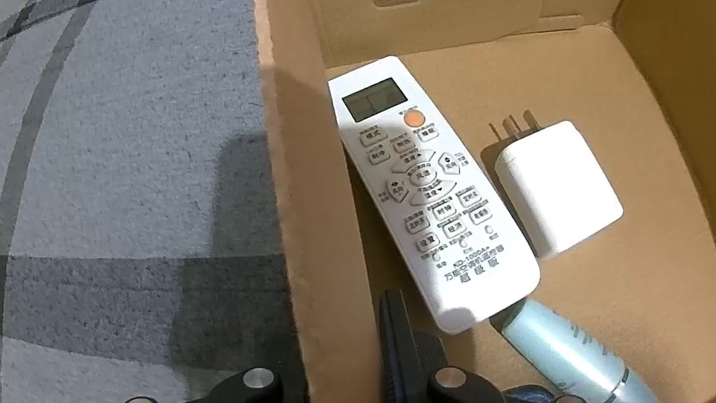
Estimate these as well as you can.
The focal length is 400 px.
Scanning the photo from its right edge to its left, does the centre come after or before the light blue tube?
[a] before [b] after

[b] after

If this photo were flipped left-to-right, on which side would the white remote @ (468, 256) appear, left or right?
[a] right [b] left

[b] left

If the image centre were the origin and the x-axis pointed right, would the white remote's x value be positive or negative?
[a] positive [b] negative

[a] positive

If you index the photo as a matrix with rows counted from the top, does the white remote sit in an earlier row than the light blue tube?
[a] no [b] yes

[b] yes

